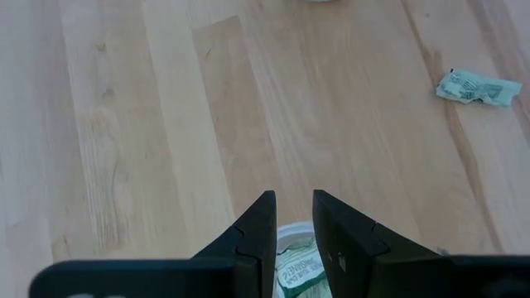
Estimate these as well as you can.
### Splitting the photo down the middle, which half would be safe to throw away if the pale green paper packet @ <464, 87> is needed, left or right?
a: right
b: left
b

### In a horizontally flipped copy of this photo, which side would the green-and-white Truvia packet @ <301, 274> be on compared with the pale green paper packet @ <464, 87>, right or left?
a: left
b: right
b

### If y increases upward from the bottom of the image, is the y of the pale green paper packet @ <464, 87> minus the y of the green-and-white Truvia packet @ <301, 274> negative or positive?
a: negative
b: positive
b

